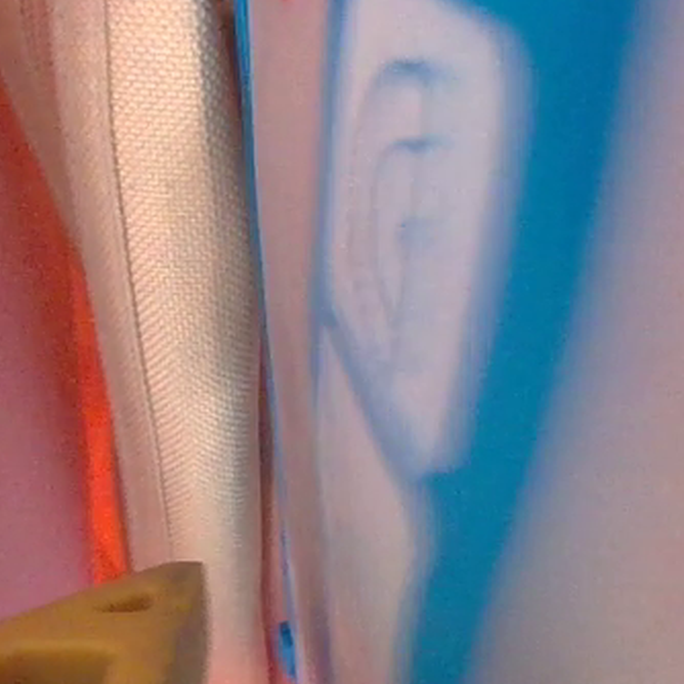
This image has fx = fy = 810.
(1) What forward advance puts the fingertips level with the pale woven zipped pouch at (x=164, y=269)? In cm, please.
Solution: That'd be 5.5 cm.
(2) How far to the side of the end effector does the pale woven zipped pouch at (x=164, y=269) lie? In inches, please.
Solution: I'd say 1.0 in left.
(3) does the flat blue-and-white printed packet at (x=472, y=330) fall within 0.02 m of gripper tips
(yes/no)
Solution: No.
